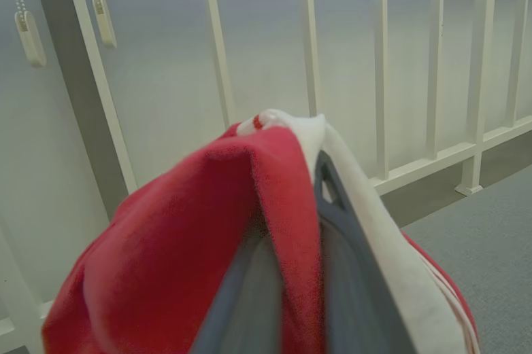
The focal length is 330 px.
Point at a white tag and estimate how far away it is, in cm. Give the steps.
Location: (27, 28)
Edges: (23, 15), (39, 67)
Apparent size = sqrt((39 - 23)**2 + (67 - 15)**2) = 54 px
Real size ~ 8.1 cm
Depth = focal length * real size / apparent size = 330 * 8.1 / 54 = 49.5 cm
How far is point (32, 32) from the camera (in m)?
0.512
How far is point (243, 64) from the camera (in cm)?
73.4
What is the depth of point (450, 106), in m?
1.031
